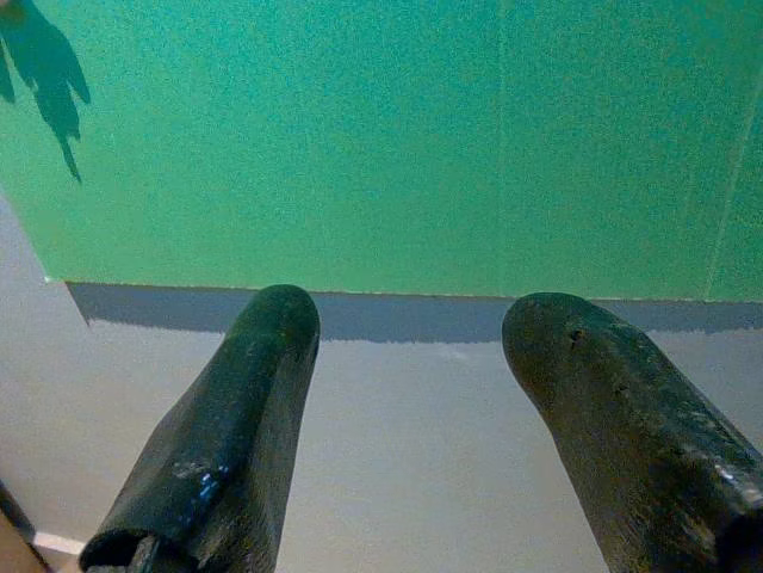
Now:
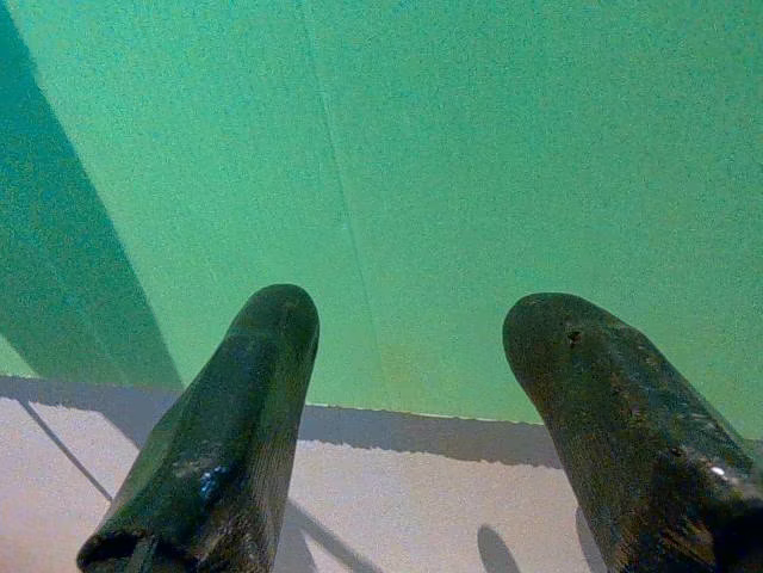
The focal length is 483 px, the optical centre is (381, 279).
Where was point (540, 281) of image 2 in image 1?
[394, 223]
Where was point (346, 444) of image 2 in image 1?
hidden
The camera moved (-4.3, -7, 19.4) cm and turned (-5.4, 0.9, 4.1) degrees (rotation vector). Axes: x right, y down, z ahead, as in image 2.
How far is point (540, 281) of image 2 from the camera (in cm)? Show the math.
Match in image 1: (394, 223)
Lens distortion: small
With the camera's turn undone = (394, 223) rotated by (5.4, -0.9, -4.1) degrees = (381, 176)
Disparity in x = 381 - 540 = -159 px
Pixels from centre = 381 - 381 = 0 px
Depth = (focal length · move right - pixels from centre · move ahead) / disparity = (483 · (-4.3) - 0 · 19.4) / (-159) = (-2076.9 - 0) / (-159) = -2076.9 / (-159) = 13.1 cm
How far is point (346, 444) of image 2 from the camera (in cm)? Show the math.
Match in image 1: hidden, so can't triangulate
Estimated depth ≈ 21.5 cm
